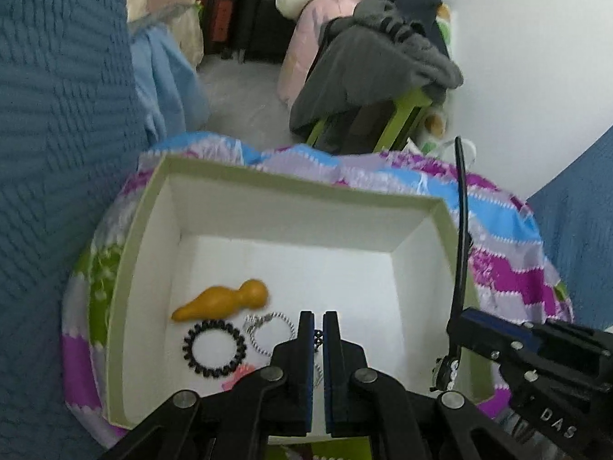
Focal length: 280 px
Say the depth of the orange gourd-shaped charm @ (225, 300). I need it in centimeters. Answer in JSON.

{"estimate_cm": 22.2}

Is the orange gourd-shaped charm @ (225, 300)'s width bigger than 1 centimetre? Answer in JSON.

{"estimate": true}

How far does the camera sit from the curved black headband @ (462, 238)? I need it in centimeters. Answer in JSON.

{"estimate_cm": 16.0}

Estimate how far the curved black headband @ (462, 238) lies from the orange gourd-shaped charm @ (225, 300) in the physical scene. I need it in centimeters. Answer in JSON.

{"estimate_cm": 18.6}

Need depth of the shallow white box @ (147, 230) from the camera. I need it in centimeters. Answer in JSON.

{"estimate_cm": 16.2}

